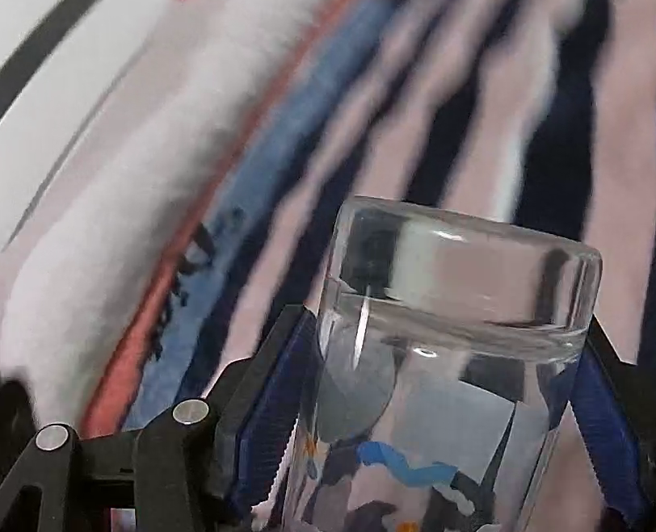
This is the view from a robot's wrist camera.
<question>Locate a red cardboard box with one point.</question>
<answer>No red cardboard box in view, so I can't say.</answer>
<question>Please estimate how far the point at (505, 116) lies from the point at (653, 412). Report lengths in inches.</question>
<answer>approx. 8.2 inches</answer>
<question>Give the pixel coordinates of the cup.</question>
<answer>(440, 391)</answer>
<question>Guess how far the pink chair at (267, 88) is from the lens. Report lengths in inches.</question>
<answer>I can't spot any pink chair.</answer>
